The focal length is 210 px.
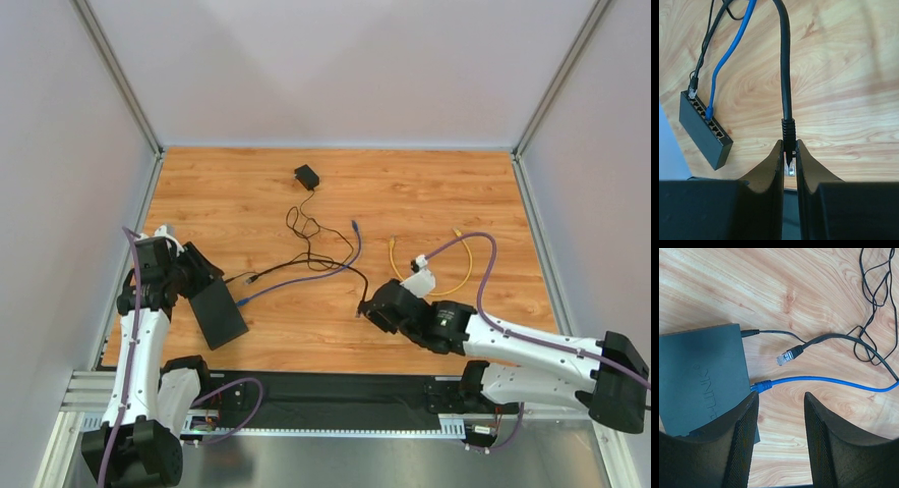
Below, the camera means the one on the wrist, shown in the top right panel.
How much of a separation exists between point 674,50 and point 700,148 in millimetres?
223

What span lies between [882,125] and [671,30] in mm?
445

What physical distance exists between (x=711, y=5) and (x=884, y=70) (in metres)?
0.27

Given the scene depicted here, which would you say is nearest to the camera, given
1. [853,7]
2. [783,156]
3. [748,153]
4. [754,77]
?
[783,156]

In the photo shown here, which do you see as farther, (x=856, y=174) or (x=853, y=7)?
(x=856, y=174)

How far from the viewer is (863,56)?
0.604 ft

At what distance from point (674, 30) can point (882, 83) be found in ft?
1.39

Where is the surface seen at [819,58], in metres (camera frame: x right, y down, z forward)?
(0.044, -0.066, 0.216)

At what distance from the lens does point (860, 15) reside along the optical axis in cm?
17.4

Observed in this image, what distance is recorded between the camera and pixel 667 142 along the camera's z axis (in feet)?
2.28

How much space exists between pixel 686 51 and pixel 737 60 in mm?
168

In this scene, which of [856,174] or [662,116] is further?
[662,116]

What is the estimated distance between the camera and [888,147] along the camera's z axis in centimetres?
19.6

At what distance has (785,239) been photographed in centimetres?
39.2

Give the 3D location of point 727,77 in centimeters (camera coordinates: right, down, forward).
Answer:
(-8.5, -7.2, 35.0)

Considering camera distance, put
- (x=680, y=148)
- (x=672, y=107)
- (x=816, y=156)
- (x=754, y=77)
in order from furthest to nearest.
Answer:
(x=680, y=148)
(x=672, y=107)
(x=754, y=77)
(x=816, y=156)

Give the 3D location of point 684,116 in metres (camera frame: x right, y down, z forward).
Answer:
(-0.215, -0.008, 0.477)

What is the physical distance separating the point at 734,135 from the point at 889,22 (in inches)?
12.49

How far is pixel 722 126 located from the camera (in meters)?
0.42

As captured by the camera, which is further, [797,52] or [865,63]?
[797,52]

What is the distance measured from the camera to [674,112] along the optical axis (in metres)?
0.59

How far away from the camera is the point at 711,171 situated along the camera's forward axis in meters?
0.55

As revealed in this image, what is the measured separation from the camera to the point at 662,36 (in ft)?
1.56
